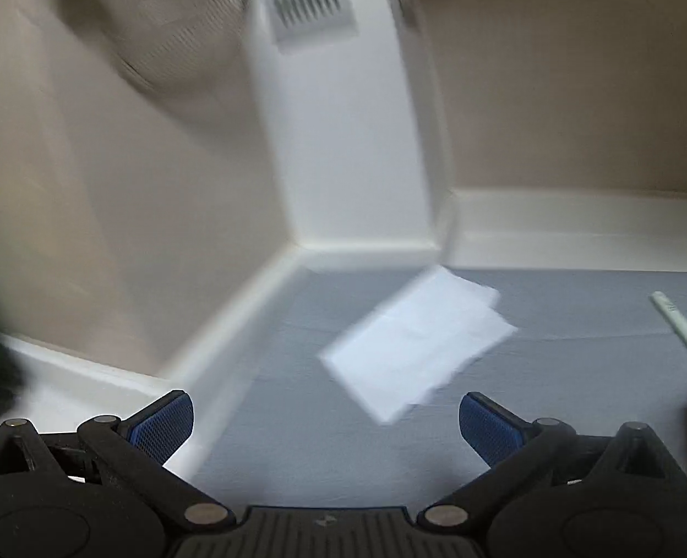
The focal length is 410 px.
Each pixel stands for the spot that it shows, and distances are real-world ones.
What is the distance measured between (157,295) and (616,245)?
0.513 m

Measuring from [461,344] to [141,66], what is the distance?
33.1 centimetres

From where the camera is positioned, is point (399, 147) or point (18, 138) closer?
point (18, 138)

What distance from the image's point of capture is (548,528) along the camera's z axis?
5.0 centimetres

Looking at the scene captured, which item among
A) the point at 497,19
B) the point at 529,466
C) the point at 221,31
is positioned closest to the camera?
the point at 529,466

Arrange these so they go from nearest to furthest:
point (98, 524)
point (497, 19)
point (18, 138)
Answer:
point (98, 524), point (18, 138), point (497, 19)

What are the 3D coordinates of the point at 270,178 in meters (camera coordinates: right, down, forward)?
(-0.074, -0.102, 0.401)

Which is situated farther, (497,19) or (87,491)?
(497,19)

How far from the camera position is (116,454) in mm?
72

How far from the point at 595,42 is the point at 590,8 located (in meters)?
0.047

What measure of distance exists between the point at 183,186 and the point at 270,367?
167 mm

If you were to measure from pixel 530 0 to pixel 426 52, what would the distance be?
19.0 centimetres

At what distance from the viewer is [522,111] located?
1.378 ft

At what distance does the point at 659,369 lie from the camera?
24.8cm

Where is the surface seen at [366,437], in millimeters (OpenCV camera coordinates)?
(17, 109, 267)

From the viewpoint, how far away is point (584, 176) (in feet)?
1.559

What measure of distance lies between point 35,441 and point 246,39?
0.387 meters

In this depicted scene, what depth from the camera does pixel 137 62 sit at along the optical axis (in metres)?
0.240

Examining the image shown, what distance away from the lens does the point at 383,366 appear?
12.52 inches

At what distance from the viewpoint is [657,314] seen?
0.302 meters

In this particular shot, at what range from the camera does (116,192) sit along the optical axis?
0.797ft

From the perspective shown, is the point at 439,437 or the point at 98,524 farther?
the point at 439,437

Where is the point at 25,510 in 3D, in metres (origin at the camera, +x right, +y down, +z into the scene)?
(-0.054, 0.039, 0.044)
